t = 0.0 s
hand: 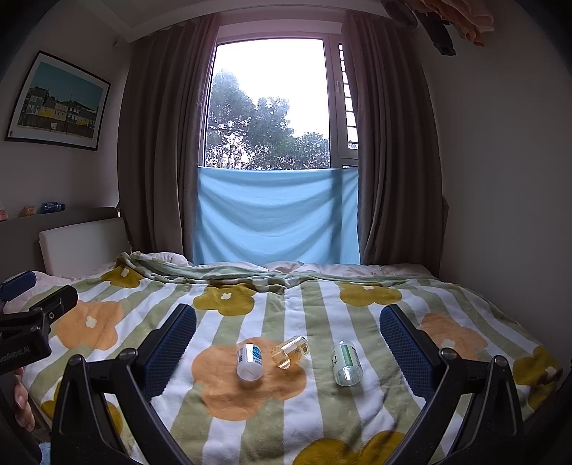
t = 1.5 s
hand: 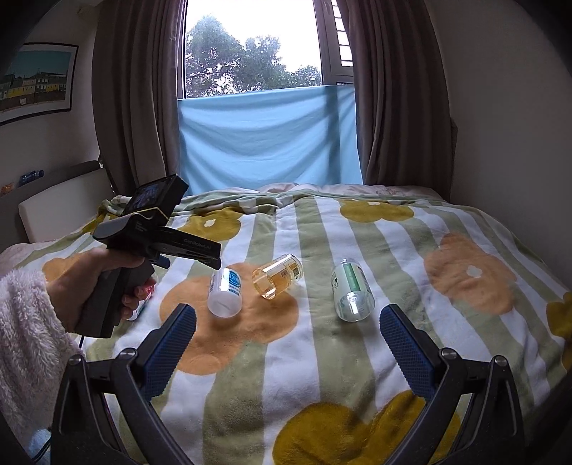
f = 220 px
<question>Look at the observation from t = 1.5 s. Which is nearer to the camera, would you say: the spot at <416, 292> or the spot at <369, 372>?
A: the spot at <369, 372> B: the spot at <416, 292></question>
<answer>A: the spot at <369, 372></answer>
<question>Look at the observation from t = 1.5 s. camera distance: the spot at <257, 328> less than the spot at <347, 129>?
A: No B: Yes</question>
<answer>B: Yes</answer>
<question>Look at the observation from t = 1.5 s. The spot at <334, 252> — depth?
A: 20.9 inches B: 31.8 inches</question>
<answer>A: 20.9 inches</answer>
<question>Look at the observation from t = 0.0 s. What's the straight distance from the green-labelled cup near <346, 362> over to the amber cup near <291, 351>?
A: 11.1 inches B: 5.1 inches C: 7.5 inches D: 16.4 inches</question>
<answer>B: 5.1 inches</answer>
